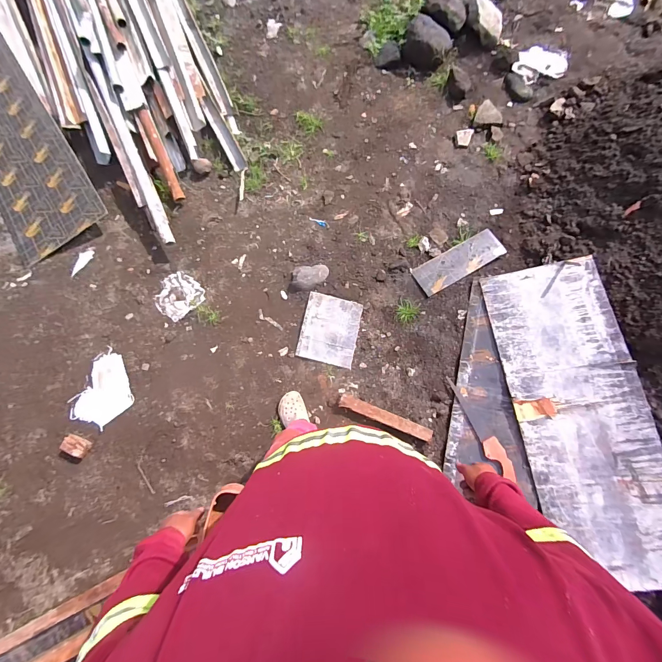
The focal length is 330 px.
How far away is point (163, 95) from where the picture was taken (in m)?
1.644

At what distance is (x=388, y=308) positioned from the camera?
1.535 m

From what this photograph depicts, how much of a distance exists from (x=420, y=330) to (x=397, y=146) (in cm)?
100.0

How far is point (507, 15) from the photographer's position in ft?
6.263

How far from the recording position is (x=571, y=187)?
1.547 metres

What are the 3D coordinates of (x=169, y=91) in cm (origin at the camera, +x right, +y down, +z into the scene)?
(-80.6, -119.9, 163.9)

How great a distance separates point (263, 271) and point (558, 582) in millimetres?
1438

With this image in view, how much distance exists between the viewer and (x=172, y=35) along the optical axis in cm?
170.9

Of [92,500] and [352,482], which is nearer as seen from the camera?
[352,482]

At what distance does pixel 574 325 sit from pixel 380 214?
0.979 metres

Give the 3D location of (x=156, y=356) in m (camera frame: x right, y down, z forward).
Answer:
(-0.735, 0.106, 1.377)

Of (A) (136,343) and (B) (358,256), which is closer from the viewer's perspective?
(A) (136,343)

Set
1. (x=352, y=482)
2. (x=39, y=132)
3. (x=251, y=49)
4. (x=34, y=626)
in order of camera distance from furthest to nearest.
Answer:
1. (x=251, y=49)
2. (x=39, y=132)
3. (x=34, y=626)
4. (x=352, y=482)

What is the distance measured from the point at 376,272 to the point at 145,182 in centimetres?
113.1

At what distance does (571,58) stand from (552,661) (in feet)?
8.730

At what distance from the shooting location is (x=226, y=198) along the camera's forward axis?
164.1cm

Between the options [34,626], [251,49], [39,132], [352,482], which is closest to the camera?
[352,482]

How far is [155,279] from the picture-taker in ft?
4.839

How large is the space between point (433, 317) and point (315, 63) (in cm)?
156.8

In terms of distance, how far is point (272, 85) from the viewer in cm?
180.1

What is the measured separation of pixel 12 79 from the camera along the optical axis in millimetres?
1600

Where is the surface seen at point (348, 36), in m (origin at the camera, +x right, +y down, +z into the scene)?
(0.104, -1.708, 1.899)

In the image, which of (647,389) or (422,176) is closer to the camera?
(647,389)
